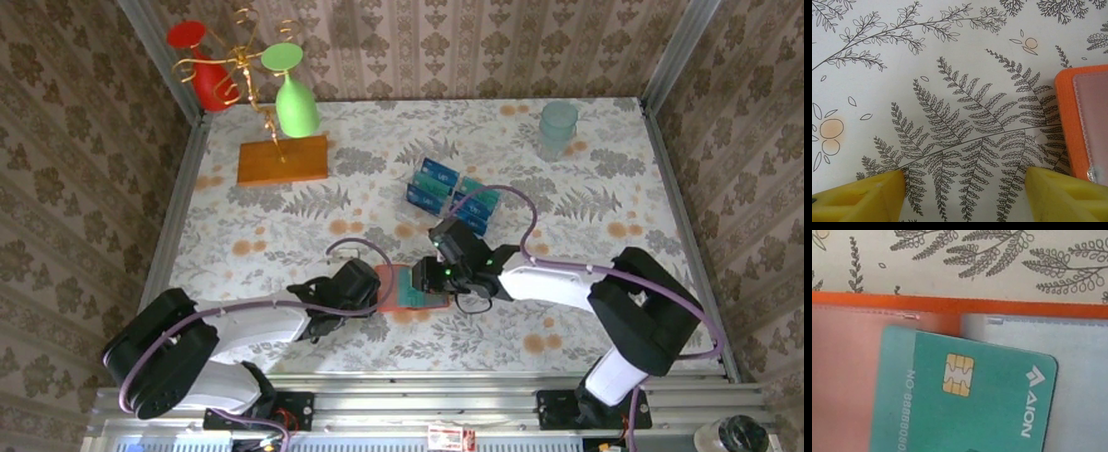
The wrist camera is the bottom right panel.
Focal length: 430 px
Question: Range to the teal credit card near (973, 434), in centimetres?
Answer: 12.2

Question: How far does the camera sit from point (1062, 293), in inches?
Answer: 4.6

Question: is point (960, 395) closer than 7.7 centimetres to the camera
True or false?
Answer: false

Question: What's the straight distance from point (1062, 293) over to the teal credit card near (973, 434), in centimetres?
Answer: 4.7

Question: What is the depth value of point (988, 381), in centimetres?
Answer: 12.1

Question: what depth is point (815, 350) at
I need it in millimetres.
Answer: 148

